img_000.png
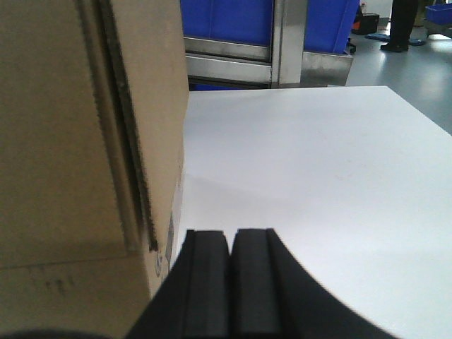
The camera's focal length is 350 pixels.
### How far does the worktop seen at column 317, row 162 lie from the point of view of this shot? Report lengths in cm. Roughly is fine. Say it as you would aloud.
Forty-seven centimetres

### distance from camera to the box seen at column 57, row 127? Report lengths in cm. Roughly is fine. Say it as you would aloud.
Thirteen centimetres

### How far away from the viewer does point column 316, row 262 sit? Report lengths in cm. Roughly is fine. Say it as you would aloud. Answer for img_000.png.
Thirty-two centimetres

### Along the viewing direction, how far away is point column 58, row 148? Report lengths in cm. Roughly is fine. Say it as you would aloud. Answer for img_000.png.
Thirteen centimetres

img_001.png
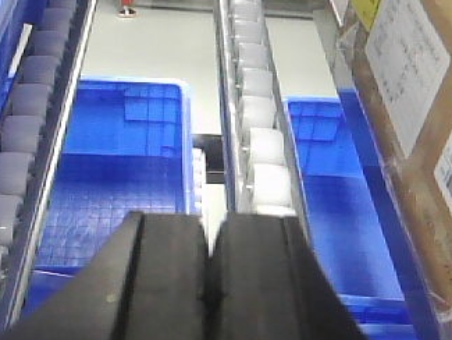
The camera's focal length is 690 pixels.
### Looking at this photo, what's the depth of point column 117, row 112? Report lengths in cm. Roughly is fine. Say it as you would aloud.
One hundred thirteen centimetres

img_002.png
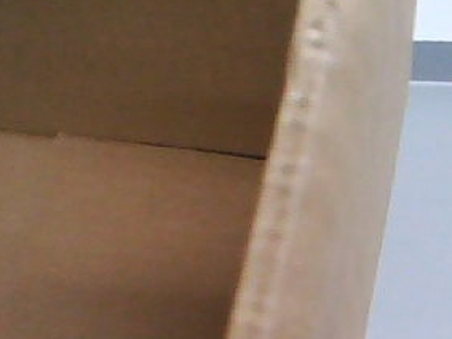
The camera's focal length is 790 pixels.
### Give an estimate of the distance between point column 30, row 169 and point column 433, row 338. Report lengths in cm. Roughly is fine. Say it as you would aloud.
One hundred six centimetres

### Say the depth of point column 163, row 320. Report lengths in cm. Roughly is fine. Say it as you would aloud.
Thirty-three centimetres

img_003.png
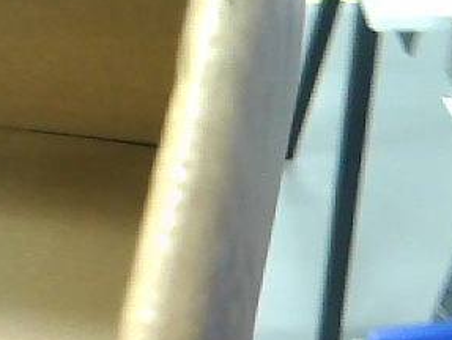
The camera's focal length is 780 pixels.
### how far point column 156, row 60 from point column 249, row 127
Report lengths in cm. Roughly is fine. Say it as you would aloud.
Sixteen centimetres

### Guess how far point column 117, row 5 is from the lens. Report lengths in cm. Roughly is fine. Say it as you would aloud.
Twenty-two centimetres

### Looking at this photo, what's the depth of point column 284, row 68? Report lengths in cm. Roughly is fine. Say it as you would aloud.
Sixteen centimetres

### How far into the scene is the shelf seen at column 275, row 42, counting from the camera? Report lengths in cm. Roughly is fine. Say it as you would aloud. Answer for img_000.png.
Seventy-two centimetres

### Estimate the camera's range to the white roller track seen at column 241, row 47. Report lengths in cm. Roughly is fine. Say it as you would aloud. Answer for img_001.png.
Fifty centimetres

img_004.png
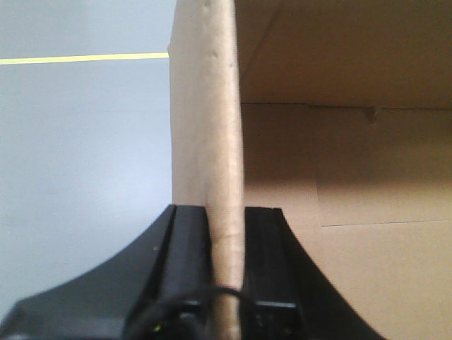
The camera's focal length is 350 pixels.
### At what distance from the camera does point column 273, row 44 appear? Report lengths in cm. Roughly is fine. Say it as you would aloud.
Twenty-four centimetres

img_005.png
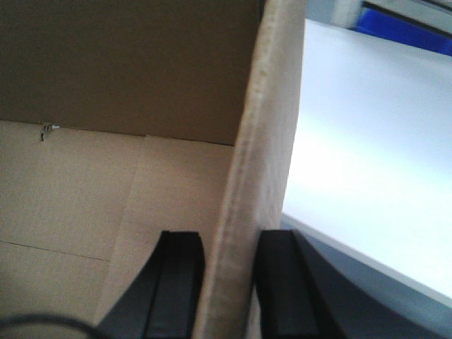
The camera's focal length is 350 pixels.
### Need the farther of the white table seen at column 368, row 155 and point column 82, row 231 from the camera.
The white table seen at column 368, row 155

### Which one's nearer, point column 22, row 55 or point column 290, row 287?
Point column 290, row 287

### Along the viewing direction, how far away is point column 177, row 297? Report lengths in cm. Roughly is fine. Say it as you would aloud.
Eight centimetres

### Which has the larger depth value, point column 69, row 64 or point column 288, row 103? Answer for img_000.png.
Point column 288, row 103

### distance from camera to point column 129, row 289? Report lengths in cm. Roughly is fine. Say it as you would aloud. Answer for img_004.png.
Seven centimetres

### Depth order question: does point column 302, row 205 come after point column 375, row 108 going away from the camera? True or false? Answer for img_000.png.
False

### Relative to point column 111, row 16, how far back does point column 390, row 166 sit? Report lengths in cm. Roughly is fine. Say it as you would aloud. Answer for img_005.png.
Forty-two centimetres

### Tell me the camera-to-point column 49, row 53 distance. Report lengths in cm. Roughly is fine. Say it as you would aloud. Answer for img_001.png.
Forty-nine centimetres

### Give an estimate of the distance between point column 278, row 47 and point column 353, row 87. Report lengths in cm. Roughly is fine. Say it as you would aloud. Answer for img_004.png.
Twelve centimetres

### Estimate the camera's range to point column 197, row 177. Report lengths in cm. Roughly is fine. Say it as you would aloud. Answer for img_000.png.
Forty-five centimetres

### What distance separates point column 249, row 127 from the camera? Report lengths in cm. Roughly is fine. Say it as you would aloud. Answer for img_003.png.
Twelve centimetres

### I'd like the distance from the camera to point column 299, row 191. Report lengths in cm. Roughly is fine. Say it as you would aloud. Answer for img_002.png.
Nine centimetres

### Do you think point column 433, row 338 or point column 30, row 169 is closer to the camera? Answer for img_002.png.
Point column 30, row 169

